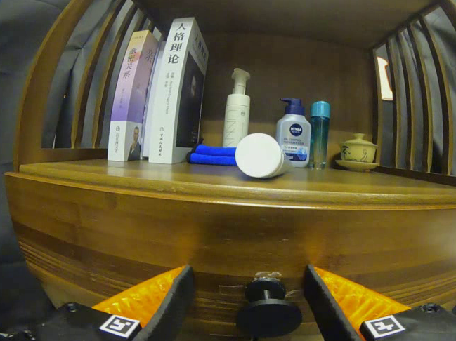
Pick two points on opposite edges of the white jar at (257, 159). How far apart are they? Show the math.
True size ≈ 3.8 cm
Opposite edges: (240, 171), (279, 145)
Size in pixels = √((279 − 240)² + (171 − 145)²) = 47 px
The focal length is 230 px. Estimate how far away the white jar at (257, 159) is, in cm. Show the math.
Distance from the camera = focal length × true size / size in pixels = 230 × 3.8 / 47 = 18.6 cm
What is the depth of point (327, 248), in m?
0.139
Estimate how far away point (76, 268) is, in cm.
14.0
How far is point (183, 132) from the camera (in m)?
0.336
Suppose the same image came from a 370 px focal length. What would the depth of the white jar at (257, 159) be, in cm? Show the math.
Distance from the camera = focal length × true size / size in pixels = 370 × 3.8 / 47 = 29.9 cm
